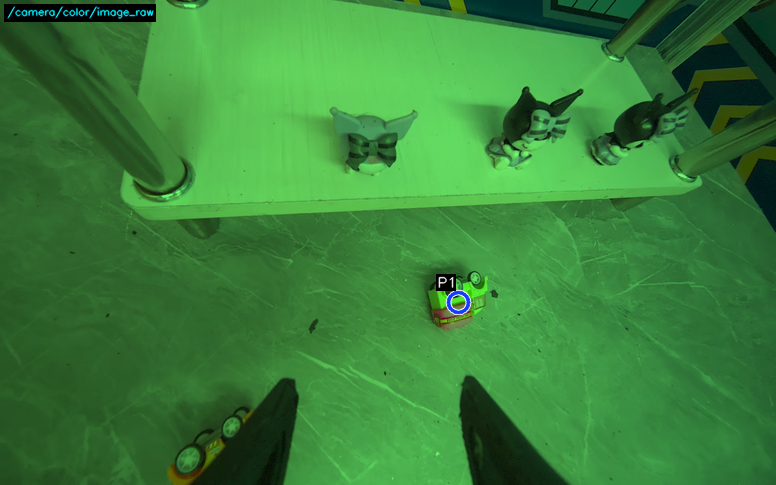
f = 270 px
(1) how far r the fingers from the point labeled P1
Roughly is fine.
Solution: Looks like 14 centimeters.
